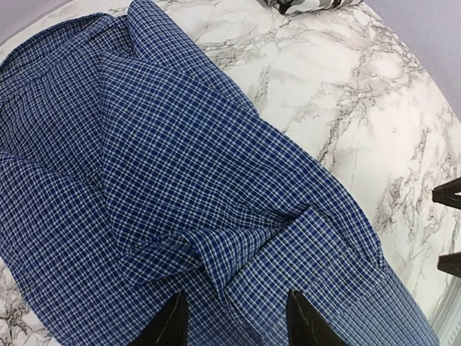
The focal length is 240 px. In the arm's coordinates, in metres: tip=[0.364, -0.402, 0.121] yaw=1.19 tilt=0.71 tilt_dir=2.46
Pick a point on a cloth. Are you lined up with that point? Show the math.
Cloth: at (149, 187)
Spot straight below the gripper: (215, 279)
Offset right in the picture ≈ -0.048 m
Offset up in the picture ≈ 0.066 m
Picture right, in the arm's axes = (cos(yaw), sin(yaw)) = (cos(1.19), sin(1.19)) = (0.372, 0.928)
Picture up, in the arm's axes = (-sin(yaw), cos(yaw)) = (-0.928, 0.372)
Move = offset right × picture right + offset up × picture up = -0.048 × (0.372, 0.928) + 0.066 × (-0.928, 0.372) = (-0.079, -0.020) m
New position = tip + move = (0.364, -0.402) + (-0.079, -0.020) = (0.285, -0.422) m
Distance to move = √((-0.079)² + (-0.020)²) = 0.081 m
Lined up (within 0.02 m)? 0.081 ≥ 0.02, so no
